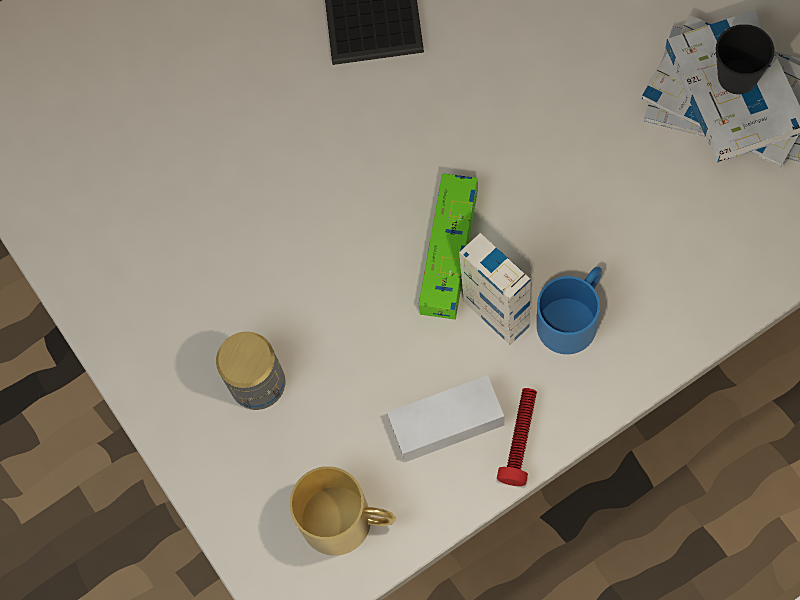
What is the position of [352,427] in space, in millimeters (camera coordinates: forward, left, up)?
(2095, 62, -166)

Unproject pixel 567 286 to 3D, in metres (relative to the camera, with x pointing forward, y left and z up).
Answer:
(2.087, -0.217, 0.017)

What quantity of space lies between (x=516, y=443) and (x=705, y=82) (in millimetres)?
559

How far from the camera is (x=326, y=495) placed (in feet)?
6.768

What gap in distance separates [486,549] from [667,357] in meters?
0.752

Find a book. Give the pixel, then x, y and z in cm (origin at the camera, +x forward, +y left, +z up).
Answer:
[726, 110], at (215.9, -43.7, 25.4)

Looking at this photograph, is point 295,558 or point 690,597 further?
point 690,597

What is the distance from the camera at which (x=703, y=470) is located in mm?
2753

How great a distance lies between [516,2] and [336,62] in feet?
0.887

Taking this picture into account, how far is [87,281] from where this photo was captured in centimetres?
219.1

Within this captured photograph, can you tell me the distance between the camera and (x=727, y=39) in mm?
2131

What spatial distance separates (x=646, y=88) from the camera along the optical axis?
2.205m

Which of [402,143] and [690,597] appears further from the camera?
[690,597]

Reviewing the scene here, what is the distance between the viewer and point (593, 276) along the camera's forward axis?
2.067 metres

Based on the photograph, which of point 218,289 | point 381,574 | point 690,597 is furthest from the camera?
point 690,597

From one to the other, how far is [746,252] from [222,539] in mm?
783

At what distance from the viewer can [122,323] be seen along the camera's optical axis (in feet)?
7.108

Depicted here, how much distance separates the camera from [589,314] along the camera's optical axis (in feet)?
6.957
